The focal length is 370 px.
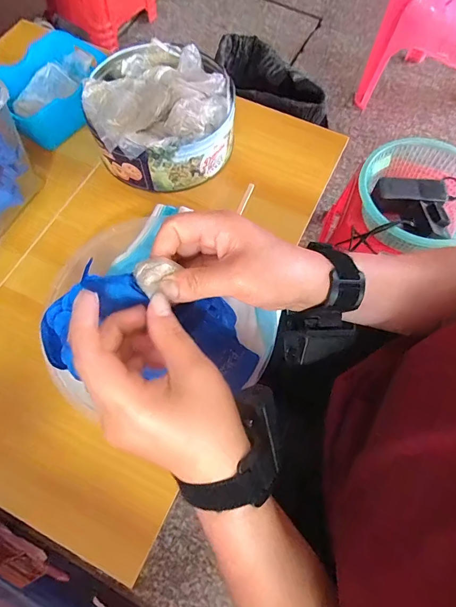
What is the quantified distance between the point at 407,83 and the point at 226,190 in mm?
1093

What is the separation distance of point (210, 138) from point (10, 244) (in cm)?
27.8

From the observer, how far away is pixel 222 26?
1.290m

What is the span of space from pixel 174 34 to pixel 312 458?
1.379 metres

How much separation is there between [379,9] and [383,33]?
44.3 centimetres

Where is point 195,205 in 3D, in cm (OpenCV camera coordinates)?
(-4.2, -12.8, 48.8)

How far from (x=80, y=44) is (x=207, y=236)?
413 millimetres

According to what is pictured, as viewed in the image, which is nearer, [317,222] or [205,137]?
[205,137]

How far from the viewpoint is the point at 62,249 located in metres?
0.453

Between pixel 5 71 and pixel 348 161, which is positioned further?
pixel 348 161

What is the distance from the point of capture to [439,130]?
1.160 m

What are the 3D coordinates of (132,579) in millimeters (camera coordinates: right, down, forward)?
(-86, 247, 332)

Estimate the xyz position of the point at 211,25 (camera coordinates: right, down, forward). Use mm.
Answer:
(-56, -969, 1295)

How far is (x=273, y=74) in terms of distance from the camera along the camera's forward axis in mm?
831

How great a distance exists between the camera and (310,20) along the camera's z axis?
52.26 inches

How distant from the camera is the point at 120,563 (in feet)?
1.098

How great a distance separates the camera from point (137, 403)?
0.706ft

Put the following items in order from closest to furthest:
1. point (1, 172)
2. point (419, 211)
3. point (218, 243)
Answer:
point (218, 243) < point (1, 172) < point (419, 211)

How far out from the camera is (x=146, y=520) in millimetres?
360

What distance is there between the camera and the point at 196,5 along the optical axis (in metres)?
1.310

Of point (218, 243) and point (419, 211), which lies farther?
point (419, 211)

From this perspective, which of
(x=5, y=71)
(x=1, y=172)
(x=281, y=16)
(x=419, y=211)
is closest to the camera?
(x=1, y=172)

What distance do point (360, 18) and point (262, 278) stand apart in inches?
58.67
